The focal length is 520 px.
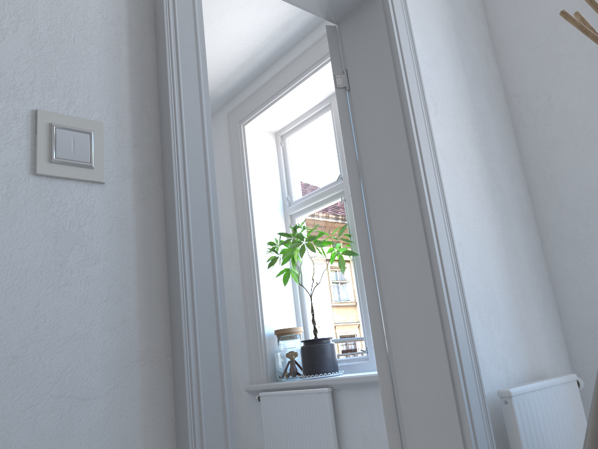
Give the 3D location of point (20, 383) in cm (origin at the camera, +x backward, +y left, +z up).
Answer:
(-82, 44, -25)

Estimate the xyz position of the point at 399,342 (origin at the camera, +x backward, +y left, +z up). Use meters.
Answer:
(-1.63, -0.32, -0.36)

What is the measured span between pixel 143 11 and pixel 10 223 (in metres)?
0.58

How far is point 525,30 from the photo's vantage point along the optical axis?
7.40 feet

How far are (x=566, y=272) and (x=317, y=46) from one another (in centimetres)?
208

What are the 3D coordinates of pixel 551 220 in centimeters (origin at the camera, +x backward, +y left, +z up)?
(-211, -103, 3)

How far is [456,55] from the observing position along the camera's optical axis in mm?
2106

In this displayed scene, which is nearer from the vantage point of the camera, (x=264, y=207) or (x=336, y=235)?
(x=336, y=235)

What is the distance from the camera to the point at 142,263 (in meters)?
1.01

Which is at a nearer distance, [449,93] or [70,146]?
[70,146]

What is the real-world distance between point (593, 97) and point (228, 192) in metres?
2.66

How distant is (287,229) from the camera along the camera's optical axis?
395 centimetres

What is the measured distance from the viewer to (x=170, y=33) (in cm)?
114

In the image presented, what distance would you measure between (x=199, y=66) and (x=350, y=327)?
2.54m

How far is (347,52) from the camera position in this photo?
6.30ft

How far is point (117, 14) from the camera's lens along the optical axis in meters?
1.13

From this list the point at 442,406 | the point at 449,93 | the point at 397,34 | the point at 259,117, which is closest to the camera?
the point at 442,406

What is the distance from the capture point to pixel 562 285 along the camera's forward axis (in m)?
2.06

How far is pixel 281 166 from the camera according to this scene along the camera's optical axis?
407 centimetres

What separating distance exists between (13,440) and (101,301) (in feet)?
0.83

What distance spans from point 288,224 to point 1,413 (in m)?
3.18

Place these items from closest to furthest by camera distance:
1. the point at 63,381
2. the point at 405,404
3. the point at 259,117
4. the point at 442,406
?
the point at 63,381
the point at 442,406
the point at 405,404
the point at 259,117

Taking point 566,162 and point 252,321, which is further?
point 252,321
